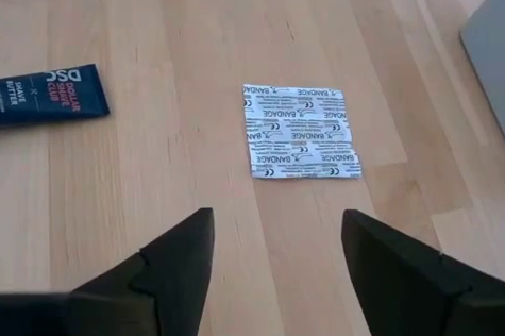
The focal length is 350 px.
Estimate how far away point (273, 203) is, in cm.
25.8
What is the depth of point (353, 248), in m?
0.10
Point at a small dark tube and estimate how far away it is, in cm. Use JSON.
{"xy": [57, 95], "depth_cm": 24.4}
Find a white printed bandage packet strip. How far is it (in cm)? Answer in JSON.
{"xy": [299, 136], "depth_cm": 28.4}
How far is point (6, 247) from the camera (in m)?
0.21
